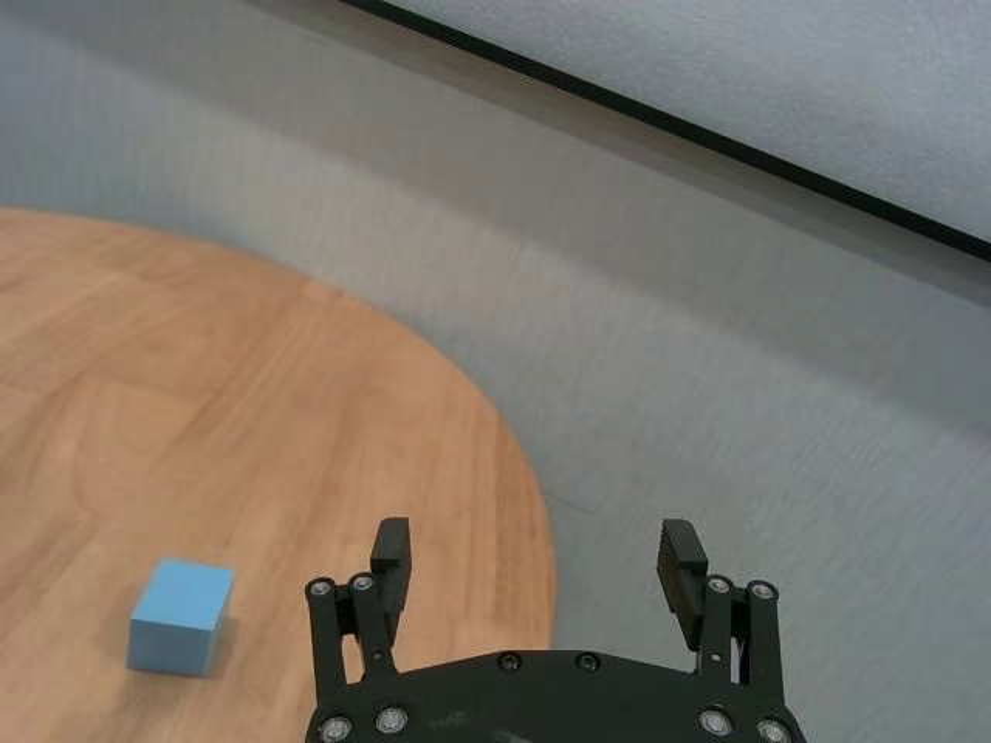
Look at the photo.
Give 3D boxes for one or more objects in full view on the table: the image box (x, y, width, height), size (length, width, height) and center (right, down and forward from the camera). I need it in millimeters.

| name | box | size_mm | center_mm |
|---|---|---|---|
| blue block | [127, 560, 107, 115] | [31, 28, 31] | [-127, 102, 246] |

